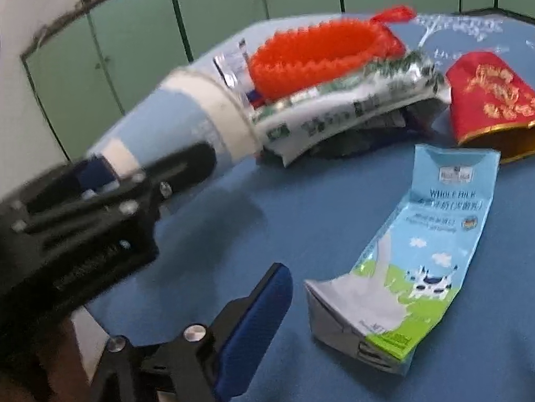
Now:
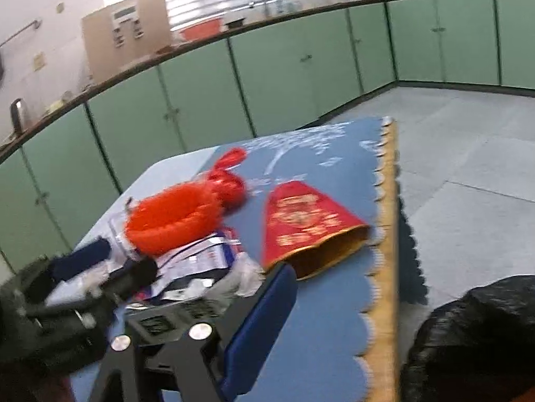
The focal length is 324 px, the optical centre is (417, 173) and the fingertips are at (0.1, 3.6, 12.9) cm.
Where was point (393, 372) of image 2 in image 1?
out of view
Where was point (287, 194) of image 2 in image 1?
[485, 62]
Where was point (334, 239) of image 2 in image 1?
out of view
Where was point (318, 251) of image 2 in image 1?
[524, 134]
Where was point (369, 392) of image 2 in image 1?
out of view
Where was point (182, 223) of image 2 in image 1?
[344, 61]
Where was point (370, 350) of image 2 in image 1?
out of view
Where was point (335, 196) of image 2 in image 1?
[527, 82]
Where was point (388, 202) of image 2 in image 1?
out of view
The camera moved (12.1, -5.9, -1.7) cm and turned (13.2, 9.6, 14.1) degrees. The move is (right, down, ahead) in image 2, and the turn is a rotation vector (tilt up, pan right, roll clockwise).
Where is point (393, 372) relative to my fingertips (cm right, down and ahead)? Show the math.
In image 1: out of view, so can't triangulate
Depth by eye ≈ 18.0 cm
Right of the camera ≈ -1.6 cm
Down from the camera ≈ 12.9 cm
From the fingertips = (right, down, depth) - fingertips = (-1.6, 12.9, 18.0) - (0.1, 3.6, 12.9) = (-1.7, 9.3, 5.1) cm
Would the fingertips close on that exact spot? no
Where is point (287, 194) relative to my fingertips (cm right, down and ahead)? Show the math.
In image 1: (485, 62)
Lens distortion: too large to triangulate
Depth by eye ≈ 27.2 cm
Right of the camera ≈ -11.6 cm
Down from the camera ≈ 1.9 cm
From the fingertips = (right, down, depth) - fingertips = (-11.6, 1.9, 27.2) - (0.1, 3.6, 12.9) = (-11.7, -1.7, 14.3) cm
Would the fingertips close on that exact spot? no
